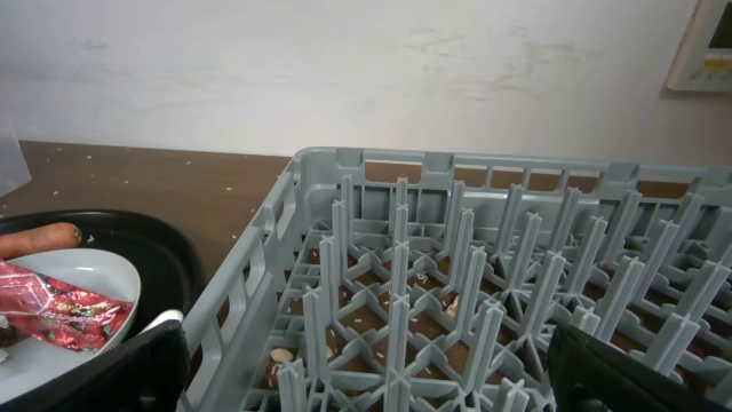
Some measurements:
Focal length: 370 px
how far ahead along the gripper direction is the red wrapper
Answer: around 16.0cm
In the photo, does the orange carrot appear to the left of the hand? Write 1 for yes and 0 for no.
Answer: 1
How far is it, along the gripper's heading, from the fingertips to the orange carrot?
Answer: around 25.5cm
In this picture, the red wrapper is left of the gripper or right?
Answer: left
